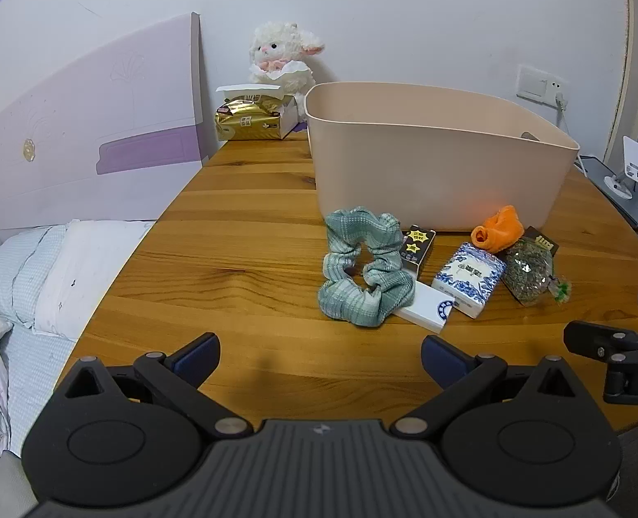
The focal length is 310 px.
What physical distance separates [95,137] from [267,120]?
559 millimetres

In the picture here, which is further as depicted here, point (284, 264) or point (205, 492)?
point (284, 264)

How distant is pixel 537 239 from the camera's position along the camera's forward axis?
9.99 inches

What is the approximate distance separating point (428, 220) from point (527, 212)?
11.5cm

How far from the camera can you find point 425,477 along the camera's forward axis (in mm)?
43

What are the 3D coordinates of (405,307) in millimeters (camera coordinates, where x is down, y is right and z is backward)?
(37, 65, -226)

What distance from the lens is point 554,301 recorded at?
232 mm

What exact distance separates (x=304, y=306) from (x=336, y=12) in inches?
25.51

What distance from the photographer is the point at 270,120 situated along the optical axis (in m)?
0.496

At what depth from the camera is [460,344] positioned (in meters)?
0.209

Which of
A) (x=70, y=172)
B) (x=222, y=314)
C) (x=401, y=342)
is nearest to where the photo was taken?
(x=401, y=342)

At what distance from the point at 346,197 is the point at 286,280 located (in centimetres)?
9.1

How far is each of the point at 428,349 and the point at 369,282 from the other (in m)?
0.093

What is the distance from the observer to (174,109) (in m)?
0.607

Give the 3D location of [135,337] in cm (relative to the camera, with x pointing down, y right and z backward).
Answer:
(6.4, -15.4, -22.1)

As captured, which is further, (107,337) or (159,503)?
(107,337)

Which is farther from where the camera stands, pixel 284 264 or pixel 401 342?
pixel 284 264

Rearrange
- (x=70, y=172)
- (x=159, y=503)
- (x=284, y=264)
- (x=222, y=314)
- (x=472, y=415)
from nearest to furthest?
(x=159, y=503) < (x=472, y=415) < (x=222, y=314) < (x=284, y=264) < (x=70, y=172)

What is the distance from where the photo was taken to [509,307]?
0.233 metres

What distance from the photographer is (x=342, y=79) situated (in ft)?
2.077

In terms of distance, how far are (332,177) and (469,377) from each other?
8.55 inches

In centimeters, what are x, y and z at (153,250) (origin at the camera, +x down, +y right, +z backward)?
(-1.0, -18.0, -30.5)

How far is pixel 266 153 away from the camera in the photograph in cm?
47.5
